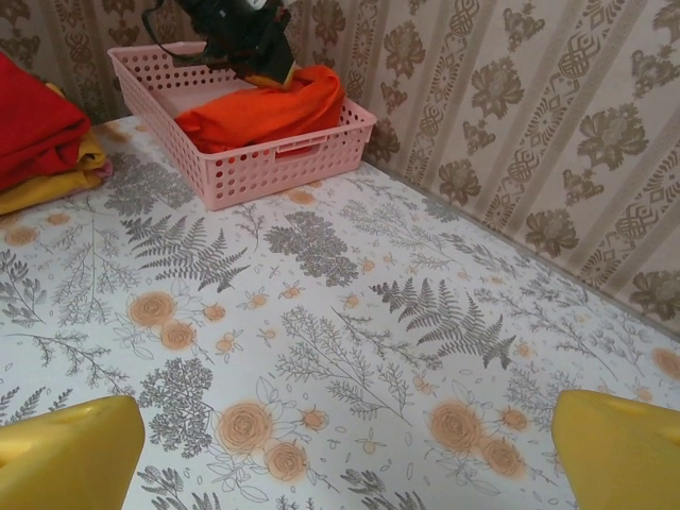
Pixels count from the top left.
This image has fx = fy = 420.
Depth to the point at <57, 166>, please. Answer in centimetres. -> 44.0 cm.
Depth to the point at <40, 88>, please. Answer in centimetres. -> 46.1 cm.
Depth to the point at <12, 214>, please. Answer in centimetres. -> 44.8 cm.
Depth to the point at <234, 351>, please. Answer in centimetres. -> 36.8 cm.
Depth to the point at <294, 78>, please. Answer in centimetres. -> 55.2 cm.
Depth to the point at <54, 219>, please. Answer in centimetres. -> 45.1 cm.
